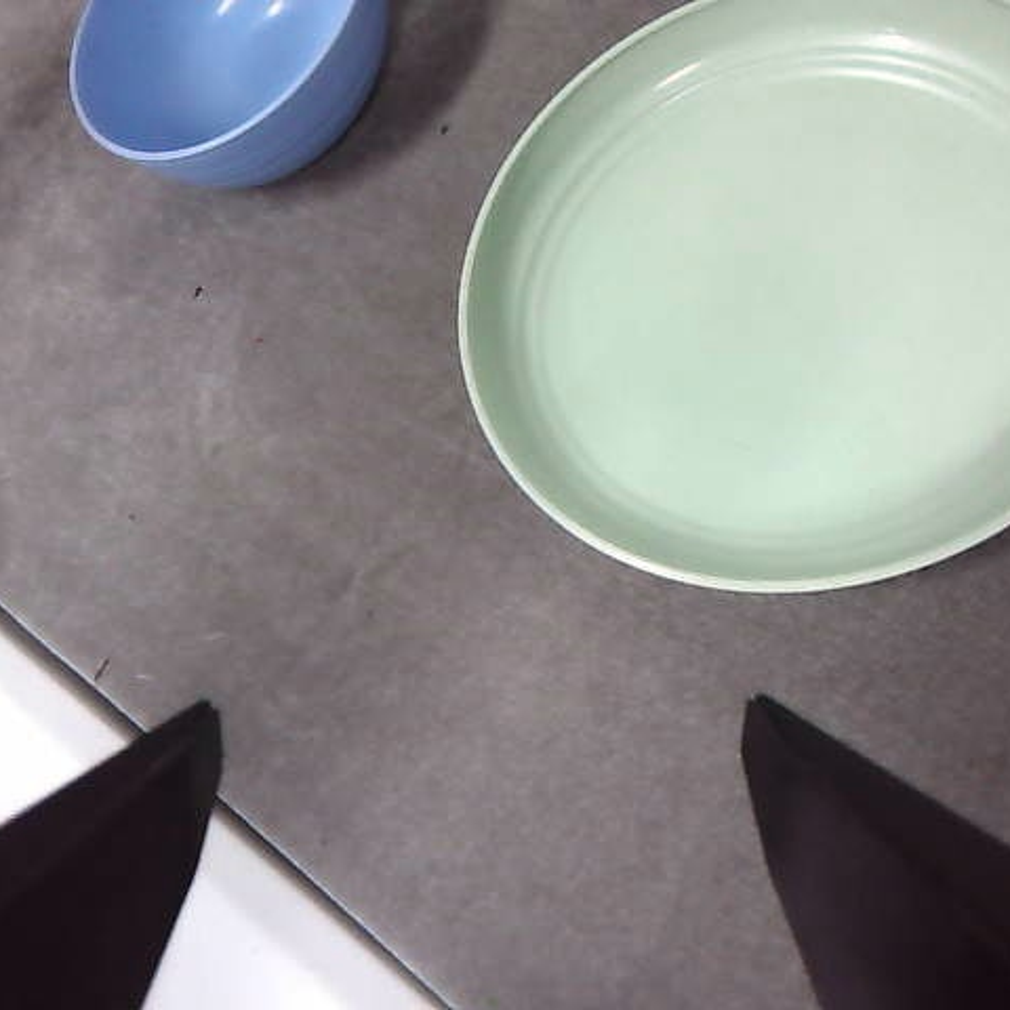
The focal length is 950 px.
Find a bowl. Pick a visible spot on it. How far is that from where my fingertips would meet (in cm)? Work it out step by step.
Where the fingertips would meet: pixel (489, 729), depth ~ 12.3 cm
Bowl: pixel (224, 87), depth ~ 42.1 cm
Ahead = object depth - fingertip depth = 42.1 - 12.3 = 29.8 cm
Right of the fingertips ~ -11.5 cm
Down from the fingertips ~ -21.3 cm
Distance = sqrt(ahead**2 + right**2 + down**2) = sqrt(29.8**2 + (-11.5)**2 + (-21.3)**2) = 38.4 cm
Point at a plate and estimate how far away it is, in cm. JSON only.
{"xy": [802, 285], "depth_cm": 30.0}
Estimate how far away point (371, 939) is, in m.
0.297
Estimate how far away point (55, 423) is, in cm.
40.7
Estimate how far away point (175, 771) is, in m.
0.105
